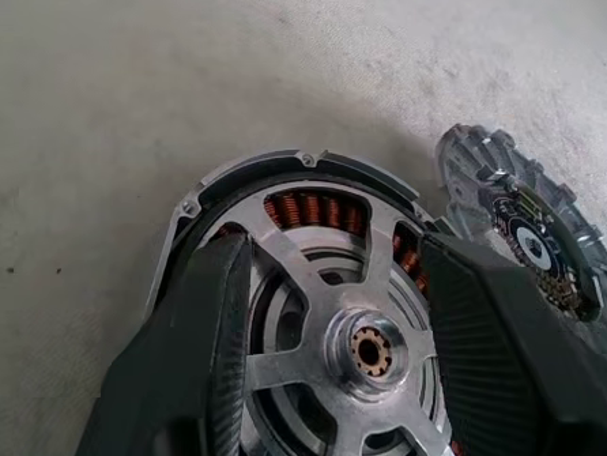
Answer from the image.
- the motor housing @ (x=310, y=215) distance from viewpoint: 148 mm.
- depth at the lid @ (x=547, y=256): 193 mm.
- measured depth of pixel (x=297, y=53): 195 mm.
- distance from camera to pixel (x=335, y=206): 153 mm.
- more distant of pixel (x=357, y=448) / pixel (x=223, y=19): Pixel (x=223, y=19).
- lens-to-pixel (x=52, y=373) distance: 106 mm.
